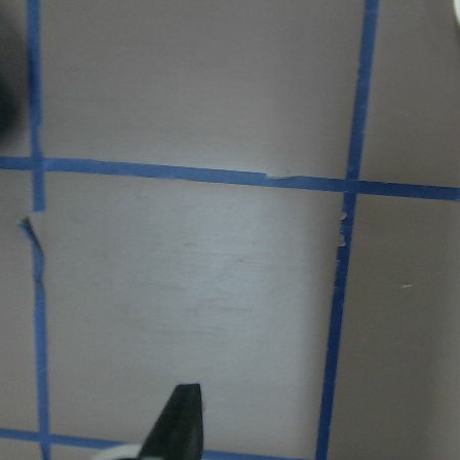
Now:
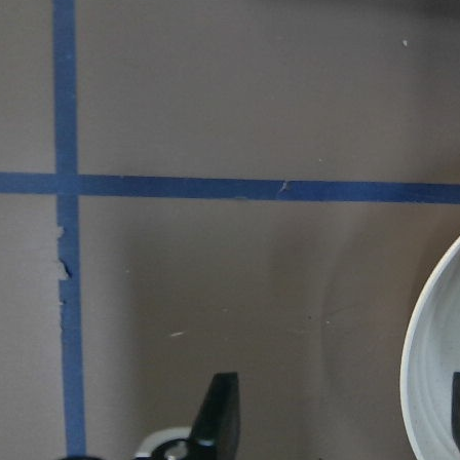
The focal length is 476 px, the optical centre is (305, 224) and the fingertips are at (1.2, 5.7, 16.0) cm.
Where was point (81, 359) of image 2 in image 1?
[344, 297]
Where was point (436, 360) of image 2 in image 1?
out of view
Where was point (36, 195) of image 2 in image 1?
[332, 192]
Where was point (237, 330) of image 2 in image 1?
[446, 286]
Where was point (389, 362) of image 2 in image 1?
out of view
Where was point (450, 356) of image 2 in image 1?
out of view
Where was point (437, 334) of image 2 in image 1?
out of view
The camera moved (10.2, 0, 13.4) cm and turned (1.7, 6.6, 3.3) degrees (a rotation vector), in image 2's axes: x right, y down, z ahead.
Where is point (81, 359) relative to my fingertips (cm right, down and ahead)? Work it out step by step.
Same point in image 1: (344, 297)
Lens distortion: small
Corrected for the turn = (344, 297) rotated by (-1.7, -6.6, -3.3) degrees = (294, 310)
Disparity in x = 294 - 81 = 213 px
Pixels from centre = 294 - 305 = -11 px
Depth = (focal length * move right - pixels from centre * move ahead) / disparity = (476 * 10.2 - (-11) * 13.4) / 213 = (4855.2 - (-147.4)) / 213 = 5002.6 / 213 = 23.5 cm
Right of the camera = (x - centre x) * depth / focal length = (81 - 305) * 23.5 / 476 = -11.1 cm
Down from the camera = (y - centre y) * depth / focal length = (359 - 224) * 23.5 / 476 = 6.7 cm
Offset = (right, down, depth) - fingertips = (-11.1, 6.7, 23.5) - (1.2, 5.7, 16.0) = (-12.3, 1.0, 7.5) cm
Between the fingers? no
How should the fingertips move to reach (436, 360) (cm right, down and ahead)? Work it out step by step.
Same point in image 1: out of view, so can't triangulate
Depth: about 24.2 cm
Right of the camera = (x - centre x) * depth / focal length = (436 - 305) * 24.2 / 476 = 6.7 cm
Down from the camera = (y - centre y) * depth / focal length = (360 - 224) * 24.2 / 476 = 6.9 cm
Offset = (right, down, depth) - fingertips = (6.7, 6.9, 24.2) - (1.2, 5.7, 16.0) = (5.5, 1.2, 8.2) cm
Between the fingers? no
